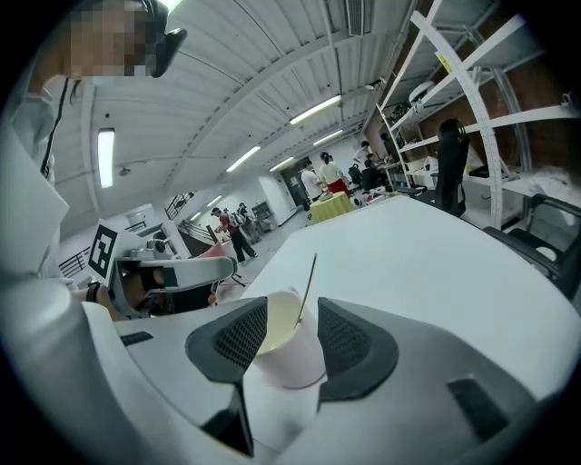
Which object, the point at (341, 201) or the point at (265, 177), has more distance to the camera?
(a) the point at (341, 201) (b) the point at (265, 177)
b
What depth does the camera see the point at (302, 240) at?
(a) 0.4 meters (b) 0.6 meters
b
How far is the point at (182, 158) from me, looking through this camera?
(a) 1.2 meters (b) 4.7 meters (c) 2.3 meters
c
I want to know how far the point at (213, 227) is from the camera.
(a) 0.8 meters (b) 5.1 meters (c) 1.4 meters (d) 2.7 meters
b
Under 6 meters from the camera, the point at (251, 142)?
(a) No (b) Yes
b
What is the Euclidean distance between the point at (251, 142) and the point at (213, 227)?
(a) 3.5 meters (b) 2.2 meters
a
